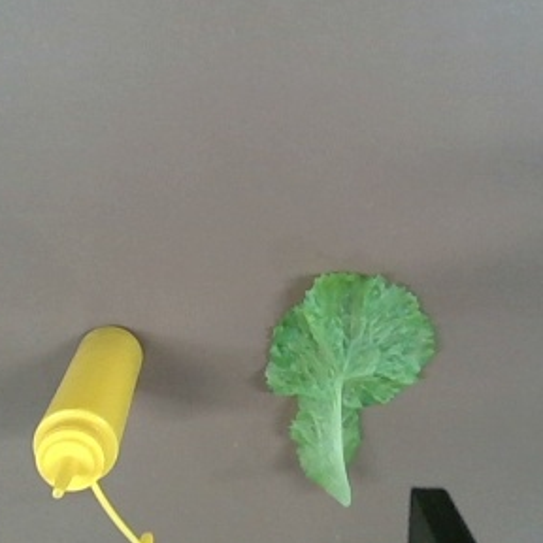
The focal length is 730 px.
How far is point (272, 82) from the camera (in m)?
0.492
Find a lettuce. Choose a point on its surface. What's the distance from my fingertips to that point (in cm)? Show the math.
Where the fingertips would meet: at (201, 504), depth ≈ 16.4 cm
Lettuce: at (345, 359), depth ≈ 52.3 cm
Forward = object depth − fingertip depth = 52.3 − 16.4 = 35.9 cm
Right of the fingertips ≈ 8.0 cm
Down from the fingertips ≈ 2.6 cm
Straight-line distance = √(forward² + right² + down²) = √(35.9² + 8.0² + 2.6²) = 36.9 cm
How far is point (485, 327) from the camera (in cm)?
54.4
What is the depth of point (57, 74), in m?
0.486
